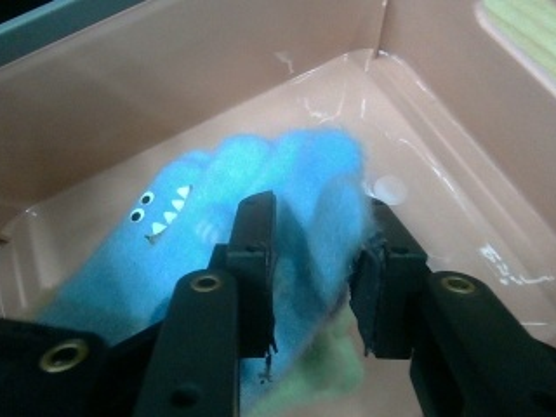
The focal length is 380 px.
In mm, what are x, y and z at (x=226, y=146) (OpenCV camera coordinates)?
(-18, -22, 134)

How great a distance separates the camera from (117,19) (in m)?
0.14

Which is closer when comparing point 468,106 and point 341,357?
point 341,357

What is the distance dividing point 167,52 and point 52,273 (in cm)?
12.0

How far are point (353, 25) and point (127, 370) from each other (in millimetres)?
197

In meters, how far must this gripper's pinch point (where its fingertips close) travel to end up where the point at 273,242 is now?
0.03

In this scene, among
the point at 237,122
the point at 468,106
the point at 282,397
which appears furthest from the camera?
the point at 237,122

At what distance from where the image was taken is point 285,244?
0.299ft

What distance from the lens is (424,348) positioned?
7.1 cm

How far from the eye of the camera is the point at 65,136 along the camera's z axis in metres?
0.17

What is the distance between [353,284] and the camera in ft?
0.29

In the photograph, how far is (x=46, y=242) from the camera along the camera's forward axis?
19.0 cm

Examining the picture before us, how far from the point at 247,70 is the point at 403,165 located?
0.09 meters

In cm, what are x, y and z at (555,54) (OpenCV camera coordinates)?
(10.5, -5.8, 14.3)

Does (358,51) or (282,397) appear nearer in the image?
(282,397)

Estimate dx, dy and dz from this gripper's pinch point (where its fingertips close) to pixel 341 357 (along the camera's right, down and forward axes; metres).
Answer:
(0.016, 0.047, 0.023)

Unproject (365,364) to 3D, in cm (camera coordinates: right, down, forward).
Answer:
(3.7, 6.5, 15.8)

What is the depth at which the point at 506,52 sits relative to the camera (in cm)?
15.2

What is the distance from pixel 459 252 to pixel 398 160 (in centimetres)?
5.3

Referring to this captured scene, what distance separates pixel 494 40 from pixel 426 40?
0.04 metres

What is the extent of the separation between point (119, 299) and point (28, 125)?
99 millimetres

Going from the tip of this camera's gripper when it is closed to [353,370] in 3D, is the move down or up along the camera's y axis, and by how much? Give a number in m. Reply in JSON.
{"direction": "down", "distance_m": 0.055}

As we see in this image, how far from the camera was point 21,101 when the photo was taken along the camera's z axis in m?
0.15

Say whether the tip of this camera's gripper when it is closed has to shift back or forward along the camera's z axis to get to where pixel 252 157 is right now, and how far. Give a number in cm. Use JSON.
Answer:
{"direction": "forward", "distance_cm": 1.8}

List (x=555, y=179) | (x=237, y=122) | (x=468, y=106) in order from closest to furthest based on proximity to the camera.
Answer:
1. (x=555, y=179)
2. (x=468, y=106)
3. (x=237, y=122)

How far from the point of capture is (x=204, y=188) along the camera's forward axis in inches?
4.89
